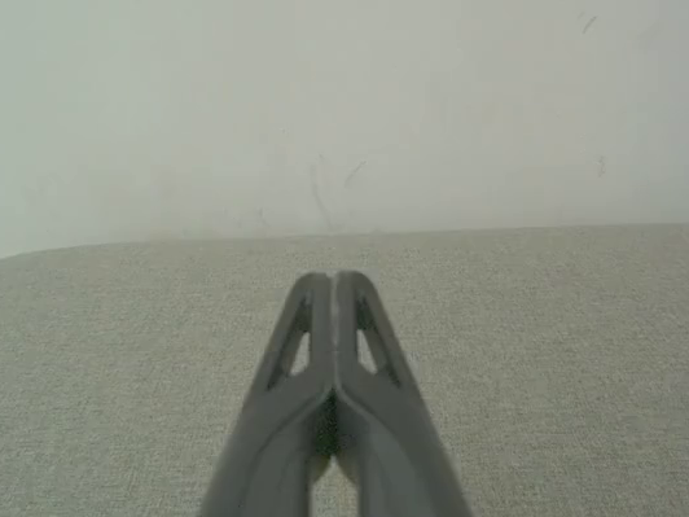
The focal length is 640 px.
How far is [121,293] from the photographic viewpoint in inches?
16.23

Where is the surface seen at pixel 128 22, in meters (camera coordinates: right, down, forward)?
(-0.170, -0.186, 0.488)

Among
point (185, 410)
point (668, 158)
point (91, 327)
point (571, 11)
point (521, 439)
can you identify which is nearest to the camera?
point (521, 439)

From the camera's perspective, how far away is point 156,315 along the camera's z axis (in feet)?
1.26

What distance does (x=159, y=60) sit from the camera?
1.658ft

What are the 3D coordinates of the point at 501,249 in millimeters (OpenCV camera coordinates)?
(99, -6, 398)

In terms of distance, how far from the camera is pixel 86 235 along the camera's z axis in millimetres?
599

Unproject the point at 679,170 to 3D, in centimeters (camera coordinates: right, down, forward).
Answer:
(30.4, -8.0, 56.5)

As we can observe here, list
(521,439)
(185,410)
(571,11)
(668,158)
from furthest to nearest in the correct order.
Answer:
(668,158) > (571,11) > (185,410) > (521,439)

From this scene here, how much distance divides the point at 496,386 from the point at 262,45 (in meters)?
0.34

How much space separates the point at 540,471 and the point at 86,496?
189 millimetres

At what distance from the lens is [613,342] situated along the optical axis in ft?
1.02

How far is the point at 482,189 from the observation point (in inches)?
22.68

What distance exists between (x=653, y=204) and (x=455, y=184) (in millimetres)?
189

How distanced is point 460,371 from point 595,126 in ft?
1.08

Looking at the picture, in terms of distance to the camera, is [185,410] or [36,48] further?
[36,48]

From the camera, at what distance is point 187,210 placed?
584 millimetres

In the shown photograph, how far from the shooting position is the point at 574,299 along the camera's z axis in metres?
0.34

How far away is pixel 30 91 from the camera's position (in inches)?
20.44

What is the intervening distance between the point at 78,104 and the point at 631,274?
0.44 meters

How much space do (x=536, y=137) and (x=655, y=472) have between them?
356 millimetres

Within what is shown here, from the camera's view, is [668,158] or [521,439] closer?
[521,439]
